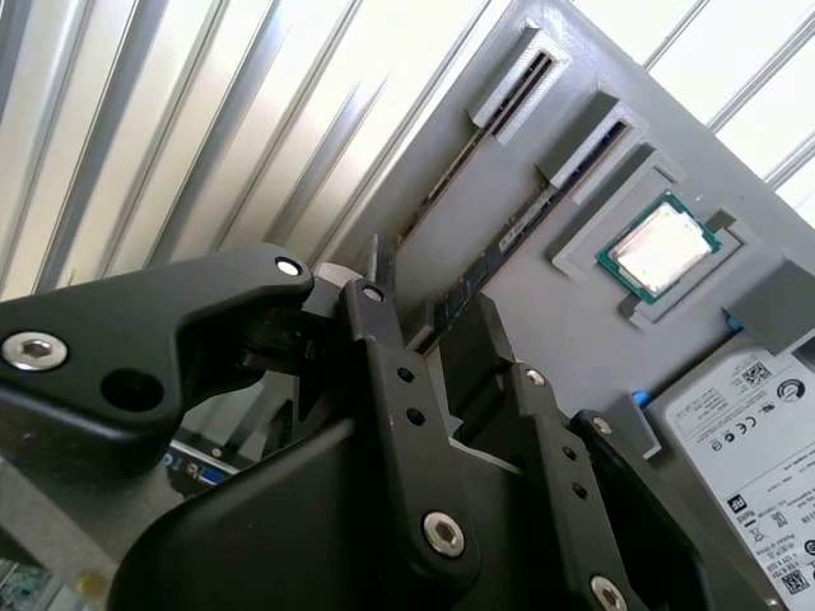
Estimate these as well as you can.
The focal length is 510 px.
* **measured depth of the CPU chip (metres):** 0.204
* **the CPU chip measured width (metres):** 0.037
